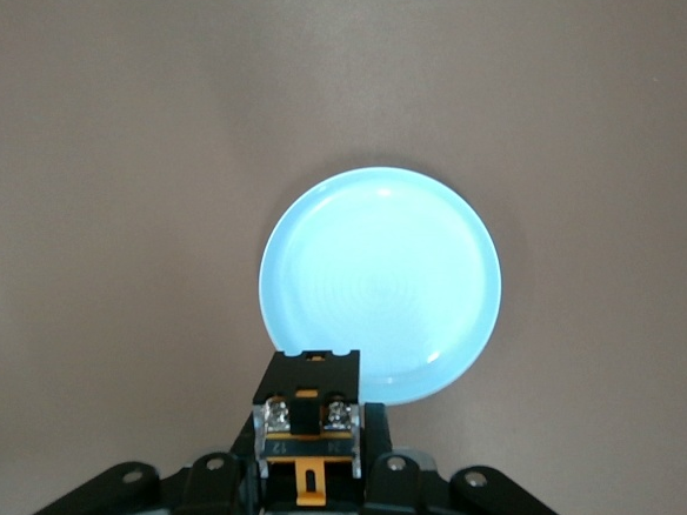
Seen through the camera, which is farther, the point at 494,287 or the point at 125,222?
the point at 125,222

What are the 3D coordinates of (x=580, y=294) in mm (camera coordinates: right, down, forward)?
(191, 30, 364)

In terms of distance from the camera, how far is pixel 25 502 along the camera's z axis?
1.353 feet

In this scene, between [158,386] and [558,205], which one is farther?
[158,386]

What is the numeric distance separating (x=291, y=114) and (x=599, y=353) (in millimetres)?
315

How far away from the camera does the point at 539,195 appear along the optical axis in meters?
0.356

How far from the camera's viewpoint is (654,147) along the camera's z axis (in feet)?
1.138

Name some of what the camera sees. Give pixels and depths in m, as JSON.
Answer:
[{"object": "switch", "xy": [312, 426], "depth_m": 0.120}, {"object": "blue plate", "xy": [378, 280], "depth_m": 0.366}]

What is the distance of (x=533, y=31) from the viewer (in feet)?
1.117

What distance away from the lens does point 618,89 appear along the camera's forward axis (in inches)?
13.49

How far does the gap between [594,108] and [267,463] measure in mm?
350

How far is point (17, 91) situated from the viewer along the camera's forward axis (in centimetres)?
36.4

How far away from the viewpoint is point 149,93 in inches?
14.17

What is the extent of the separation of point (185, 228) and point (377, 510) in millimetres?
322

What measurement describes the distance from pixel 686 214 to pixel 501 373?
0.190 meters

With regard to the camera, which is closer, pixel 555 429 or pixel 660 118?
pixel 660 118

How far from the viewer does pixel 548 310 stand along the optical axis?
1.205 feet

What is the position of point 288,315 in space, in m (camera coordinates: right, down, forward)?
(-0.045, 0.048, 0.371)
